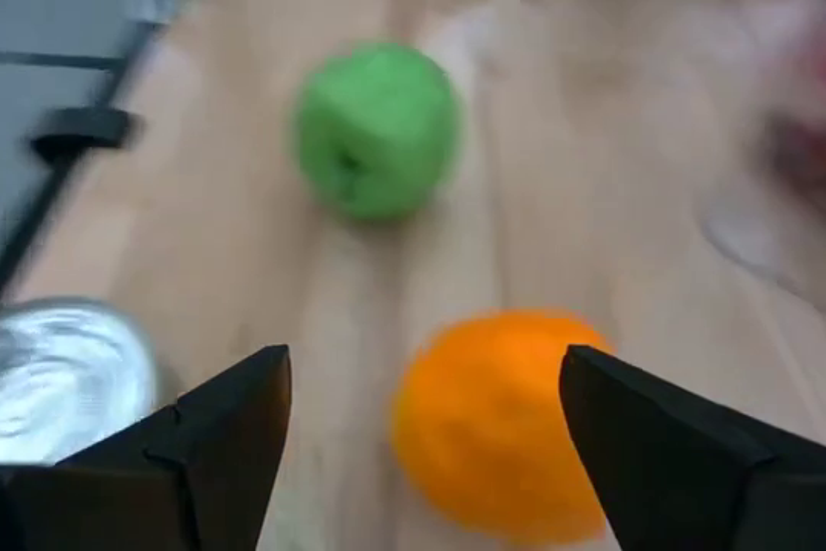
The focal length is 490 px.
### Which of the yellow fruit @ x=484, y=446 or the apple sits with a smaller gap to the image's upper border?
the apple

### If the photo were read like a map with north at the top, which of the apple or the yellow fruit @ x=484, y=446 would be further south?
the yellow fruit

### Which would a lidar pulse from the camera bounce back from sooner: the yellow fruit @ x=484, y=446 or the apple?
the yellow fruit

